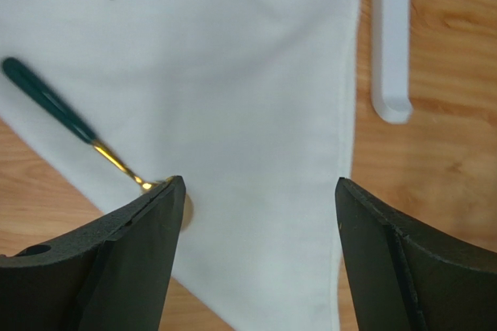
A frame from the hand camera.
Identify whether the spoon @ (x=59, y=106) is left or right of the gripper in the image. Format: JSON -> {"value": "left"}
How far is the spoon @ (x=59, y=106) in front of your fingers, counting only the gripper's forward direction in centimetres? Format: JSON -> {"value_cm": 10.6}
